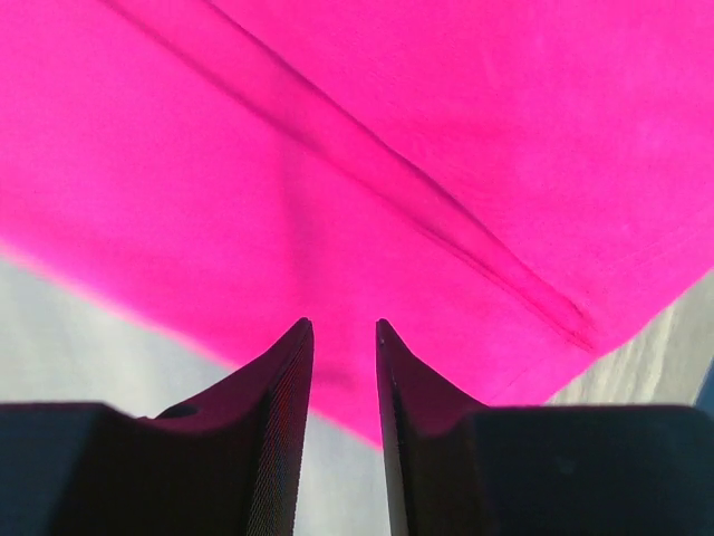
Estimate depth: the spot at pixel [267, 281]. [cm] Use a full sentence.
The z-distance from the camera to the spot at pixel [267, 281] is 21 centimeters.
From where this photo was taken, how far away is the spot at pixel [417, 133] (cm)? Use a full sentence.
The spot at pixel [417, 133] has a depth from the camera of 18 centimeters.
The spot at pixel [73, 335] or the spot at pixel [590, 190]: which one is farther away from the camera? Use a full sentence.
Comparing how far the spot at pixel [73, 335] and the spot at pixel [590, 190] are from the camera, the farther is the spot at pixel [73, 335].
Please tell me the depth of the spot at pixel [355, 235] as seen from the camera. [cm] Use a full sentence.
The spot at pixel [355, 235] lies at roughly 20 centimeters from the camera.
Find the distance between the spot at pixel [406, 275] and the camera. [cm] Use a full sentence.
The photo places the spot at pixel [406, 275] at a depth of 21 centimeters.
How far away from the viewer does the spot at pixel [92, 101] sit (cm)? Use a full sentence.
In camera coordinates, the spot at pixel [92, 101] has a depth of 17 centimeters.
how far is the spot at pixel [417, 133] from the spot at pixel [590, 190] in real life
[cm] Use a full sentence.
The direct distance between the spot at pixel [590, 190] and the spot at pixel [417, 133] works out to 8 centimeters.
